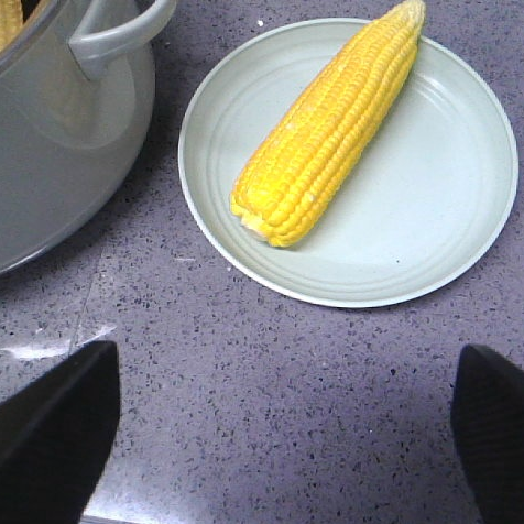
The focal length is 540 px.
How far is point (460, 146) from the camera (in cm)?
33.6
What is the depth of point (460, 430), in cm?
11.8
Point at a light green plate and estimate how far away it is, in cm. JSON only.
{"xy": [423, 204], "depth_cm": 32.6}
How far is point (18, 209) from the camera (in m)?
0.254
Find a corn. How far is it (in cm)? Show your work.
Position in the image: (286, 186)
Edges: (302, 93), (370, 138)
Size in the image = √((370 - 302)² + (138 - 93)²) = 82 px
Actual size ≈ 4.6 cm
Depth = focal length · actual size / size in the image = 540 · 4.6 / 82 = 30.3 cm
